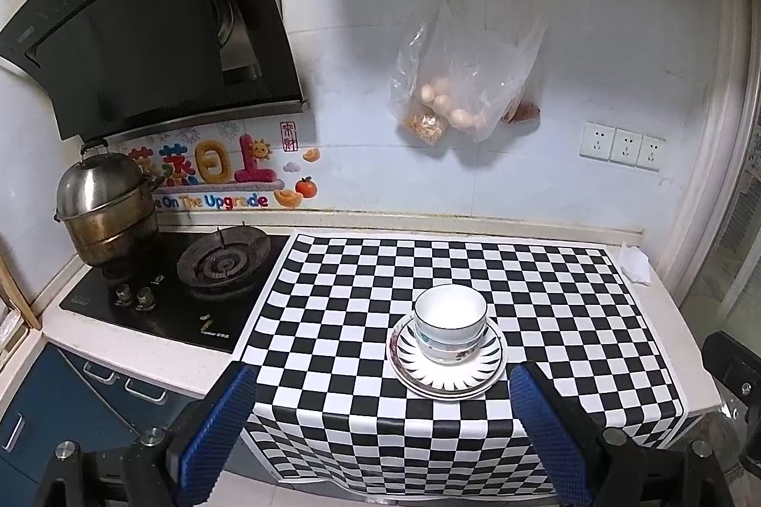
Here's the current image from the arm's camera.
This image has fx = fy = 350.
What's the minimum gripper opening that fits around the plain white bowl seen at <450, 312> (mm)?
Roughly 109 millimetres.
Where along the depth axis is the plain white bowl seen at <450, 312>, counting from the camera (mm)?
Roughly 518 millimetres.
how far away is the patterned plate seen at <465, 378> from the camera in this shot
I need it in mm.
Roughly 533 millimetres.
